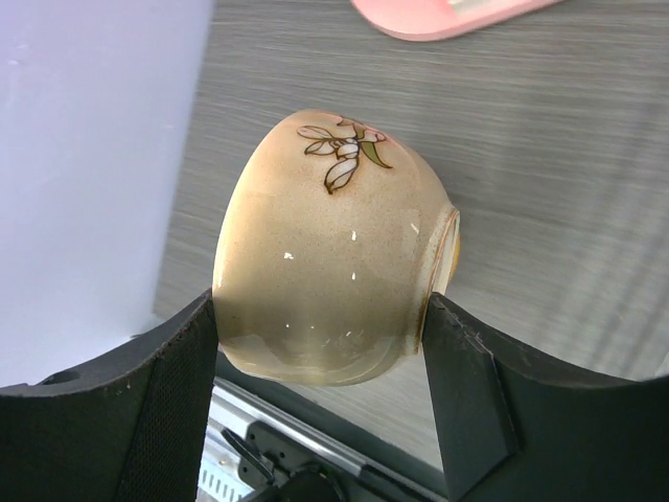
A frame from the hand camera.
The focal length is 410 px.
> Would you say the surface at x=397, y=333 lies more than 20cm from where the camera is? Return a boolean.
false
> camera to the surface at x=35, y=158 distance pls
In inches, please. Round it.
15
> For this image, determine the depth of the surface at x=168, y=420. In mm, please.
95
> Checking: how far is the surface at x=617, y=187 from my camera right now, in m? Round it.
0.29
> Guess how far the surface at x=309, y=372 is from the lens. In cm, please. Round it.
14
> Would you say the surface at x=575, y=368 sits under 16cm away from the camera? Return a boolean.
true
